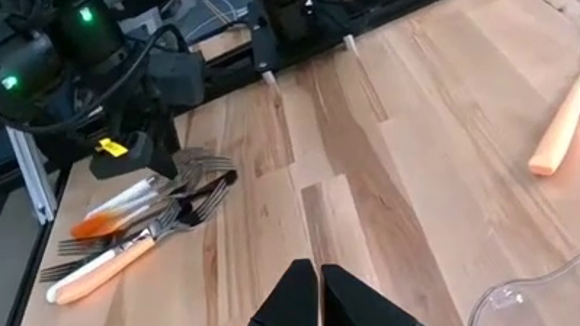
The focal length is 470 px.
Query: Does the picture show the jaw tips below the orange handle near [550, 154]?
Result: yes
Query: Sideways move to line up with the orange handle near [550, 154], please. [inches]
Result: right by 7.3 in
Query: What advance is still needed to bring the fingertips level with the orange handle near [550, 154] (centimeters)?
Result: about 23.9 cm
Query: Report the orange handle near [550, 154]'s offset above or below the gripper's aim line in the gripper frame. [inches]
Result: down by 1.4 in
